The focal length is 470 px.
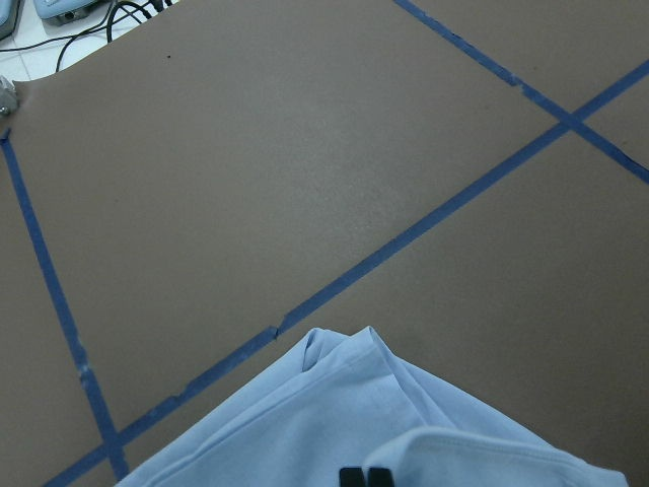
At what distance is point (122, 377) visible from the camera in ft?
1.067

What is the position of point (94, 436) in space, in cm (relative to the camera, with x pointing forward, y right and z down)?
(30.9, -15.2, 12.9)

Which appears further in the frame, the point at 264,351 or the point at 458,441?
the point at 264,351

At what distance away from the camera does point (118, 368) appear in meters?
0.329

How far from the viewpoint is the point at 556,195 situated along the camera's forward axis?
32.6 cm

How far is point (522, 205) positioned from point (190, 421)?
0.267 meters

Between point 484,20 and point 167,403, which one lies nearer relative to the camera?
point 167,403

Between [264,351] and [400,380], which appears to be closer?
[400,380]

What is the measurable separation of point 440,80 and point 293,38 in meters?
0.158

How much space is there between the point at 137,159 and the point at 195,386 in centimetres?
22.1

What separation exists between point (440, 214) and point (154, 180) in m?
0.245

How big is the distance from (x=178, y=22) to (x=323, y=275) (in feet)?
1.174

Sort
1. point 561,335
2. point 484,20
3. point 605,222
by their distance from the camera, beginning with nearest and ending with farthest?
point 561,335 → point 605,222 → point 484,20

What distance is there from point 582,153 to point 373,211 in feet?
0.509

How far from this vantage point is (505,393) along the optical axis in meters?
0.273

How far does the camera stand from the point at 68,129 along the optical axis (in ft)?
1.524

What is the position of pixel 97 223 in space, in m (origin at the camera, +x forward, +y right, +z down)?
(0.398, -0.194, -0.015)

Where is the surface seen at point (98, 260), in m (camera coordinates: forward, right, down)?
(0.379, -0.184, 0.015)

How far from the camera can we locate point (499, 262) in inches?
12.26

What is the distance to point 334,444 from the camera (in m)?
0.276

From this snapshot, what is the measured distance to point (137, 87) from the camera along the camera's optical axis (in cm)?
47.4

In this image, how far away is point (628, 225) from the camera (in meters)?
0.305

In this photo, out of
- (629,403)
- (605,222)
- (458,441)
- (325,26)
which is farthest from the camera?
(325,26)
